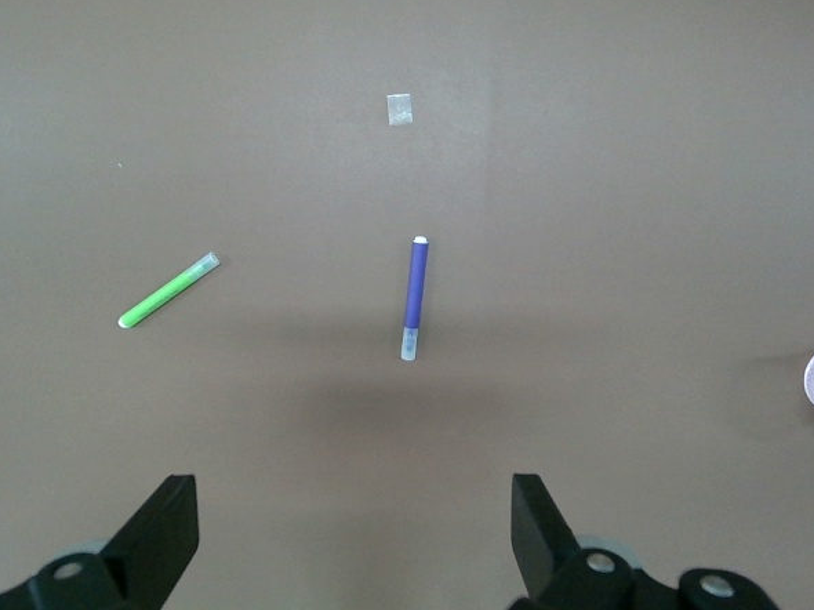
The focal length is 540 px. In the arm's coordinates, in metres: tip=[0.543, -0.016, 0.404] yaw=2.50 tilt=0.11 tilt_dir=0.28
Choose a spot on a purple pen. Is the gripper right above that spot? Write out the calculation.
Purple pen: at (413, 300)
Spot straight below the gripper: (404, 276)
Gap right in the image ≈ 0.010 m
Gap up in the image ≈ -0.024 m
Image right, in the arm's axes = (cos(yaw), sin(yaw)) = (cos(2.50), sin(2.50)) = (-0.801, 0.598)
Image up, in the arm's axes = (-sin(yaw), cos(yaw)) = (-0.598, -0.801)
Move = gap right · image right + gap up · image up = 0.010 · (-0.801, 0.598) + (-0.024) · (-0.598, -0.801) = (0.006, 0.025) m
Target = tip + move = (0.543, -0.016) + (0.006, 0.025) = (0.549, 0.009) m
Distance to move = √(0.006² + 0.025²) = 0.026 m
Lined up (within 0.02 m)? 0.026 ≥ 0.02, so no
